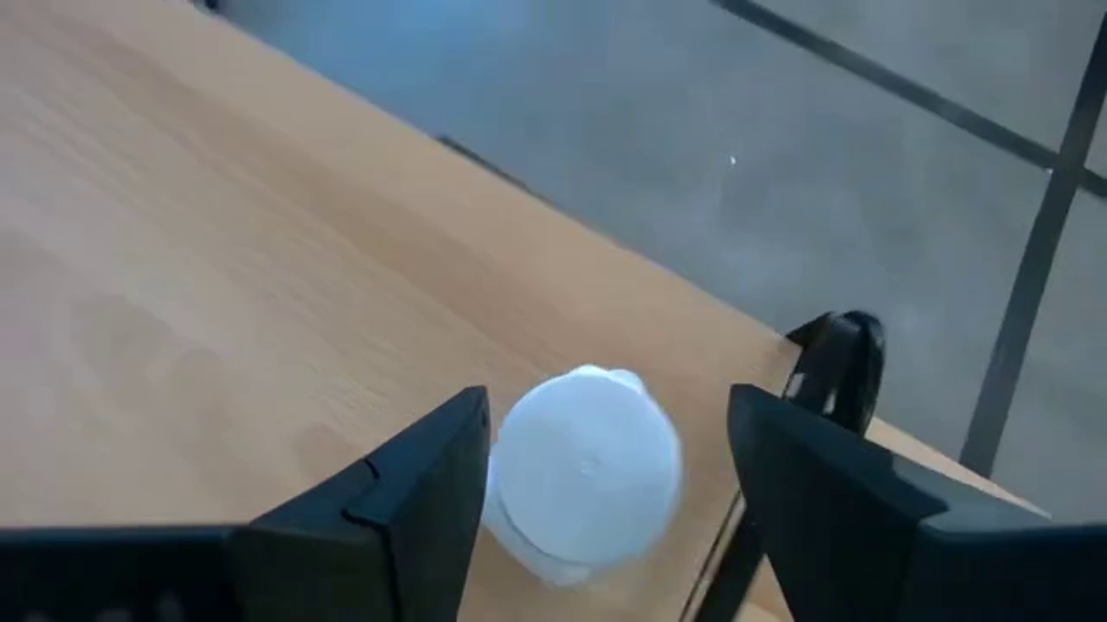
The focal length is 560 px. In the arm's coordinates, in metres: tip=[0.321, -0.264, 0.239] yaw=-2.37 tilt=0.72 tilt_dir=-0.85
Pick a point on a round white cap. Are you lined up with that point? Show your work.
Round white cap: pixel (582, 470)
Spot straight below the gripper: (611, 419)
Error right in the picture ~ -0.006 m
Error up in the picture ~ -0.011 m
Picture right, in the arm's axes = (cos(yaw), sin(yaw)) = (cos(-2.37), sin(-2.37)) = (-0.717, -0.697)
Picture up, in the arm's axes = (-sin(yaw), cos(yaw)) = (0.697, -0.717)
Move = error right * picture right + error up * picture up = -0.006 * (-0.717, -0.697) + (-0.011) * (0.697, -0.717) = (-0.003, 0.012) m
Goal = tip + move = (0.321, -0.264) + (-0.003, 0.012) = (0.318, -0.252) m
Distance to move = sqrt((-0.003)**2 + 0.012**2) = 0.012 m
Lined up (within 0.02 m)? 0.012 < 0.02, so yes
